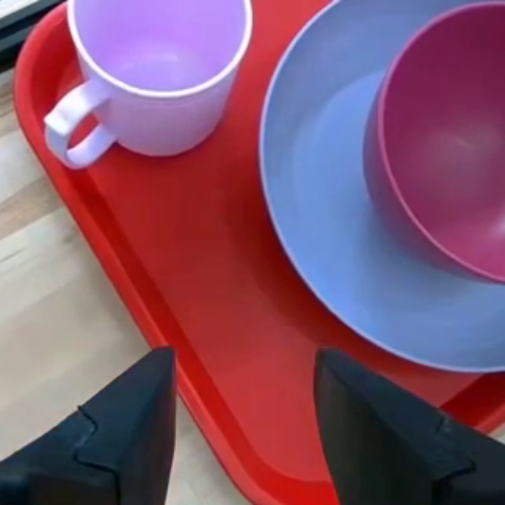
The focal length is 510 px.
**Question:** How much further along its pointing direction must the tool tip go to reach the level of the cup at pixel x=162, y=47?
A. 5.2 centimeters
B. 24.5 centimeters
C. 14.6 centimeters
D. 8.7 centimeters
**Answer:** B. 24.5 centimeters

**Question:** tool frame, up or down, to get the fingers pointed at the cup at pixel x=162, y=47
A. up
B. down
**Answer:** A. up

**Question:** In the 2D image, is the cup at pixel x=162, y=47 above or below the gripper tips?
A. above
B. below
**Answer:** A. above

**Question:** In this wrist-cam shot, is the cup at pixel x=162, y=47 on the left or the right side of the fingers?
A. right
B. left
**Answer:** B. left

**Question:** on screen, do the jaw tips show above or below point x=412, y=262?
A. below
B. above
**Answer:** A. below

